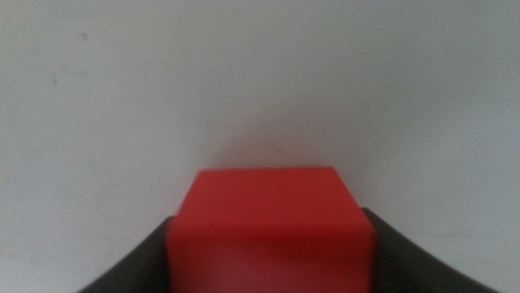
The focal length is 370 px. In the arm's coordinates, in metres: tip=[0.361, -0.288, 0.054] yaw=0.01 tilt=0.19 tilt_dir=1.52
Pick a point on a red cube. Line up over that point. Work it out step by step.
Red cube: at (270, 228)
Where the gripper would land: (275, 236)
Gap right in the image ~ -0.001 m
Gap up in the image ~ 0.011 m
Image right, in the arm's axes = (cos(yaw), sin(yaw)) = (cos(0.01), sin(0.01)) = (1.000, 0.010)
Image up, in the arm's axes = (-sin(yaw), cos(yaw)) = (-0.010, 1.000)
Move = gap right * image right + gap up * image up = -0.001 * (1.000, 0.010) + 0.011 * (-0.010, 1.000) = (-0.001, 0.011) m
Goal = tip + move = (0.361, -0.288) + (-0.001, 0.011) = (0.360, -0.277) m
Length of the move = sqrt((-0.001)**2 + 0.011**2) = 0.011 m
Lined up before moving (within 0.02 m)? 0.011 < 0.02, so yes
